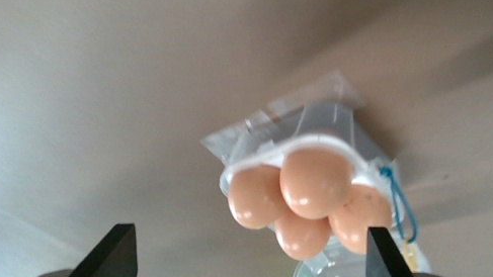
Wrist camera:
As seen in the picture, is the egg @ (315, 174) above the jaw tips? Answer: Yep
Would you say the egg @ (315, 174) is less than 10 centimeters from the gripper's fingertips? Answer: Yep
